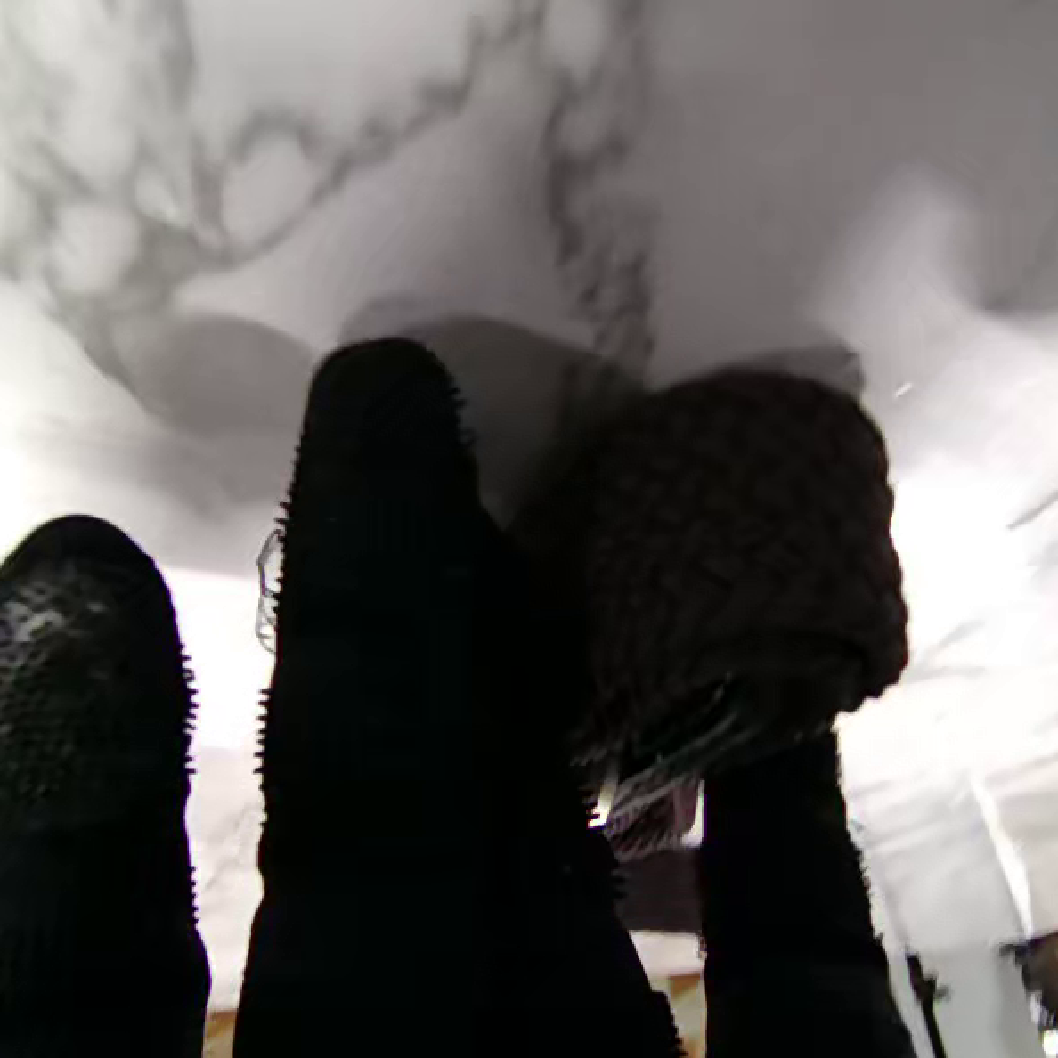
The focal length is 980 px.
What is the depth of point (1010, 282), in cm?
11.8
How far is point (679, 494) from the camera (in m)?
0.109
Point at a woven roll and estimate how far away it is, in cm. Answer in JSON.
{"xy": [731, 547], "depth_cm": 10.5}
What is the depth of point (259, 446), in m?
0.121
